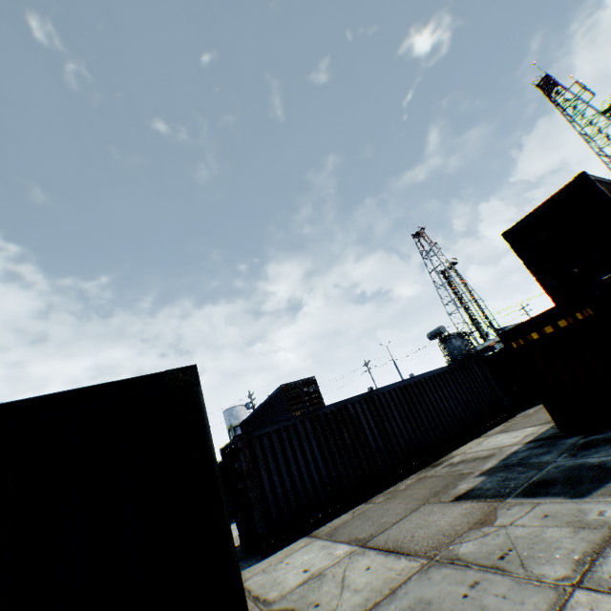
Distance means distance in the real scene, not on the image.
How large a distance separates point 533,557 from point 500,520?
1301mm

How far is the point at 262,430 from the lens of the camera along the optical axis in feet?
30.2

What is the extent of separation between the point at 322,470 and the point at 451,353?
75.9 feet

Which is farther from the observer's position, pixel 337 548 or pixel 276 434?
pixel 276 434

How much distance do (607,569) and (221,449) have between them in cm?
988

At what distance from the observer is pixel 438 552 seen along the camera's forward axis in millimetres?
4645

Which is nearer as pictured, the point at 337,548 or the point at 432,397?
the point at 337,548

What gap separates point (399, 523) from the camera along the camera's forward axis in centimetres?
643

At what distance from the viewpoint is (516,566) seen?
3.62 m

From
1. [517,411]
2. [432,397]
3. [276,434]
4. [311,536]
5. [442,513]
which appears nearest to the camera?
[442,513]

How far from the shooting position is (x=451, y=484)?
25.2 ft

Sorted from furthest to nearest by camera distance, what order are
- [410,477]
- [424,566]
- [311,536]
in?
[410,477] > [311,536] > [424,566]

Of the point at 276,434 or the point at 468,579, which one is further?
the point at 276,434

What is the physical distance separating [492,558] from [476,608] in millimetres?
998

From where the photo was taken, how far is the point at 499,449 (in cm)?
921

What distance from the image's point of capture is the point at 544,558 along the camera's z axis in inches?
140

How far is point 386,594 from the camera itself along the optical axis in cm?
410

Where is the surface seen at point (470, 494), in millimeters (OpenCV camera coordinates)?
(3512, 4021, 6516)

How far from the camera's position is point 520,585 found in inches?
129

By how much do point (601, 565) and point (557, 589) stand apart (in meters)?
0.55

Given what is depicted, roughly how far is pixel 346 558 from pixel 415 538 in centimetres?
139

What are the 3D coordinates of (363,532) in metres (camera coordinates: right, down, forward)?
(1.28, 5.02, 6.76)

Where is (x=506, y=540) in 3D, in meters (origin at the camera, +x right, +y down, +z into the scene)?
(2.79, 3.26, 4.23)
